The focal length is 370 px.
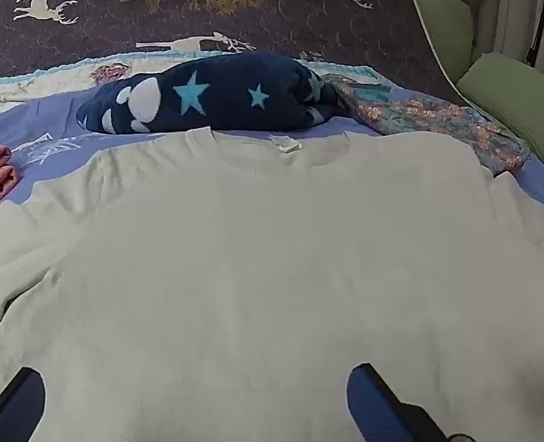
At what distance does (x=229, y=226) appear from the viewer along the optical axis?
0.861 ft

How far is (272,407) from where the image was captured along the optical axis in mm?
158

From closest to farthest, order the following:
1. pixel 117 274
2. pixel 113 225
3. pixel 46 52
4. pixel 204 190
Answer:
pixel 117 274 → pixel 113 225 → pixel 204 190 → pixel 46 52

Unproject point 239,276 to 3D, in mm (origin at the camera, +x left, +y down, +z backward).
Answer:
(20, 34, -225)

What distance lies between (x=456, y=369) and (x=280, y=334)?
110mm

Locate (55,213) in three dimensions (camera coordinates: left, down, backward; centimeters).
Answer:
(17.0, -1.0, -25.4)

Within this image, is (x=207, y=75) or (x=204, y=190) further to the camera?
(x=207, y=75)

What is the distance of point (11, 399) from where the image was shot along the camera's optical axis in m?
0.070

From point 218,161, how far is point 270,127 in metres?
0.112

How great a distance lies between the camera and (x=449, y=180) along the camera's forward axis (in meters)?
0.348

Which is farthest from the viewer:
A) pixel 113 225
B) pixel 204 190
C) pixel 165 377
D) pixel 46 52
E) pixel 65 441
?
pixel 46 52

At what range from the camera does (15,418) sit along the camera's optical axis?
69 millimetres

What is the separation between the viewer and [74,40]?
0.886 metres

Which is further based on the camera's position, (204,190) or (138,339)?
(204,190)

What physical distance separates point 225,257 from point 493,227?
0.251m

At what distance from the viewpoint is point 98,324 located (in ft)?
0.593

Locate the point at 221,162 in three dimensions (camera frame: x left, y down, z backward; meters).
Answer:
(0.046, -0.054, -0.335)

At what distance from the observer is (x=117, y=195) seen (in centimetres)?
28.3

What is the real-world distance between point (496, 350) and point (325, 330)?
0.399 ft

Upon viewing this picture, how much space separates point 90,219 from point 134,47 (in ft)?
2.648

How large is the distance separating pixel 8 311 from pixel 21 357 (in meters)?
0.034

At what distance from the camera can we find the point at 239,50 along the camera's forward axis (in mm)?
890

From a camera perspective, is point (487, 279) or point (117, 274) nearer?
point (117, 274)
